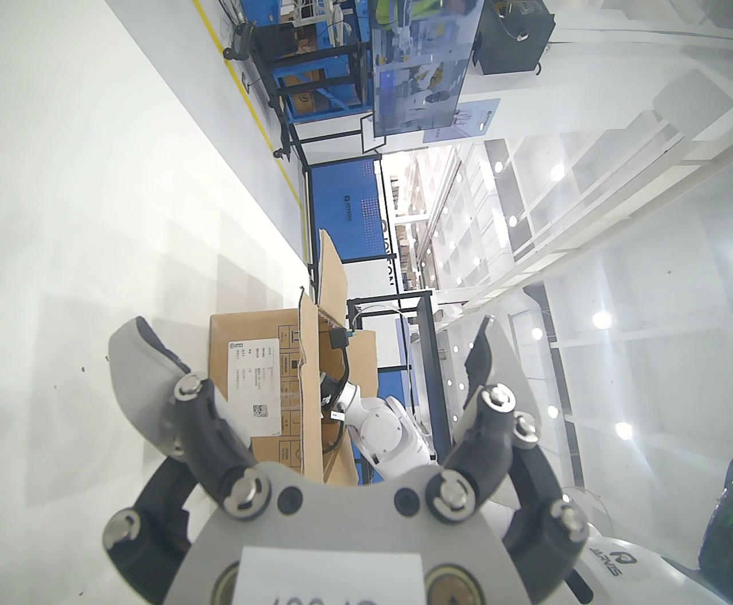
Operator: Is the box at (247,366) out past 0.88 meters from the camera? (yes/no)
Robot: No
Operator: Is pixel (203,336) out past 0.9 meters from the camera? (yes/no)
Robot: No
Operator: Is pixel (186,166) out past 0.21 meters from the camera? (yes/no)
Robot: Yes
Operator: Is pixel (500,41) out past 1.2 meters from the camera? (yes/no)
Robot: Yes
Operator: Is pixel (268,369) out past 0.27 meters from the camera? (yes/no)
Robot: Yes
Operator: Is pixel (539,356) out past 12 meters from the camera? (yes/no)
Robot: No
